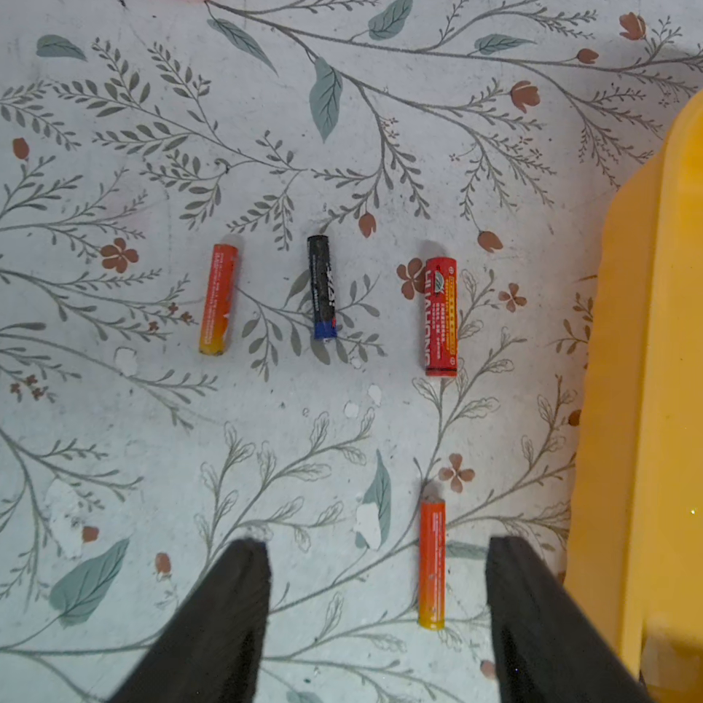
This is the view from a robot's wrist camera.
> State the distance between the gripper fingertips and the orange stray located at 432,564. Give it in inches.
4
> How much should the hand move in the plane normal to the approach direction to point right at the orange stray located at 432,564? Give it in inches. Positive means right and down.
1, 3
